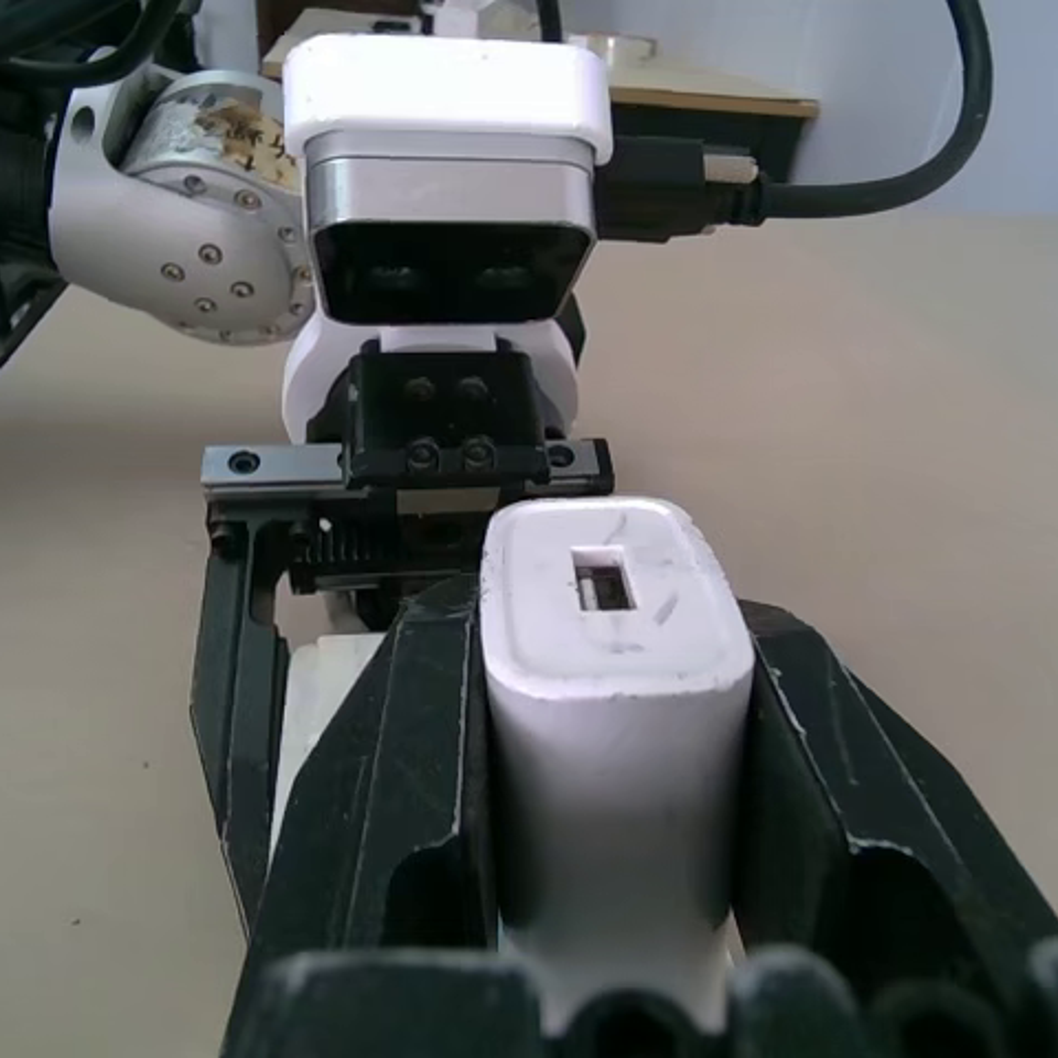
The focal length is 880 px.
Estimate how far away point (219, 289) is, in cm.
22.2
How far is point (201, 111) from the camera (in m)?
0.223
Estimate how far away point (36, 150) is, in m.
0.210
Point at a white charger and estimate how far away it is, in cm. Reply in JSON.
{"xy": [616, 644], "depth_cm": 7.2}
